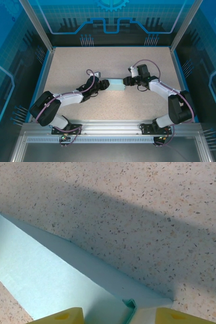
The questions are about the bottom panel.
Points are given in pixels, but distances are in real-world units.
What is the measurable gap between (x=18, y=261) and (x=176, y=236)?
0.470 ft

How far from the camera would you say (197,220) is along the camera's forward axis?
17.8cm

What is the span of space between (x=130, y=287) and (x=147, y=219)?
0.099 metres

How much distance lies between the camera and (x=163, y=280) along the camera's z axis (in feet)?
0.589

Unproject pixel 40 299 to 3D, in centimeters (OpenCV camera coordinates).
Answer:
(-4.1, 3.5, 11.3)

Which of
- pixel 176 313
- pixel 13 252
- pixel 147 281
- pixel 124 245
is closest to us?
pixel 176 313

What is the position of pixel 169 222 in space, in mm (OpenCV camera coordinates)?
(65, -21, 191)

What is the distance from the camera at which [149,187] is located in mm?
213

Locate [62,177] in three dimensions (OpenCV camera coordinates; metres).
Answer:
(-0.071, -0.103, 0.294)

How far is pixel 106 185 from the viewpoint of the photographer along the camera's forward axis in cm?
24.5

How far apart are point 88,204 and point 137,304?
18.9cm

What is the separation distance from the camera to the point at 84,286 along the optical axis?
0.099 meters

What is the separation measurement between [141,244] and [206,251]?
0.065 meters

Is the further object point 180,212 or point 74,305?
point 180,212

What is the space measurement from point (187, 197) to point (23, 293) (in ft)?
0.566

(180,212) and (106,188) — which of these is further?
(106,188)

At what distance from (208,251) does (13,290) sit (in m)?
0.164

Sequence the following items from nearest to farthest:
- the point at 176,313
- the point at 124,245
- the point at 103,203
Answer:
the point at 176,313, the point at 124,245, the point at 103,203

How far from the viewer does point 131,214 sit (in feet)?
0.709

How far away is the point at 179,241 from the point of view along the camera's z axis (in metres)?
0.181

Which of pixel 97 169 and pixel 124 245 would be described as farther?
pixel 97 169

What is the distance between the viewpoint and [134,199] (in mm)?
219

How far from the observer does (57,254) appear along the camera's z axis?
0.398 feet
